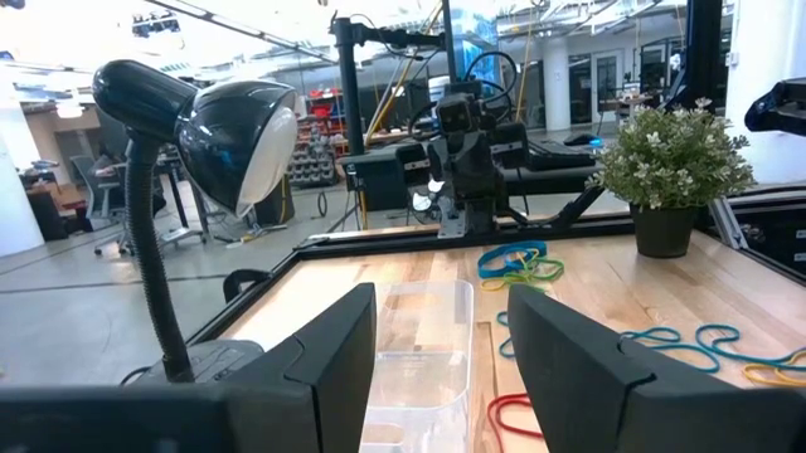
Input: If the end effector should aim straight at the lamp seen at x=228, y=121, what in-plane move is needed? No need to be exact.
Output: left by 0.15 meters, then up by 0.03 meters
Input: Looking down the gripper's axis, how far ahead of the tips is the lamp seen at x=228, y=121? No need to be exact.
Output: roughly 0.23 meters
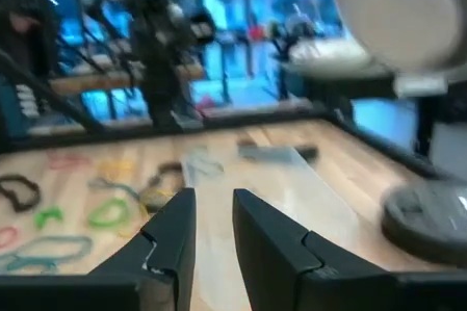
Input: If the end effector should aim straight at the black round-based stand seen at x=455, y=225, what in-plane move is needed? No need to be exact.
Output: right by 0.25 meters, then down by 0.13 meters
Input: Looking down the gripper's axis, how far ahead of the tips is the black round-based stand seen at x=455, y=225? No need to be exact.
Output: roughly 0.19 meters
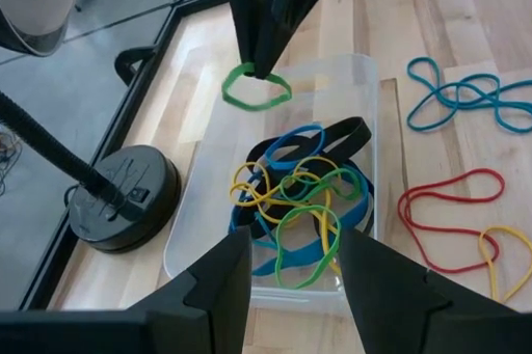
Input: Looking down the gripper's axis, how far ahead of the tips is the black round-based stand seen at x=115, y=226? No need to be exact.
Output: roughly 0.20 meters
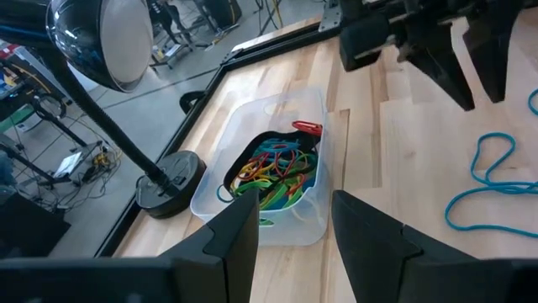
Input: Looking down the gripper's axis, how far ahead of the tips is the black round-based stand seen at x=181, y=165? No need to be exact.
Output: roughly 0.33 meters
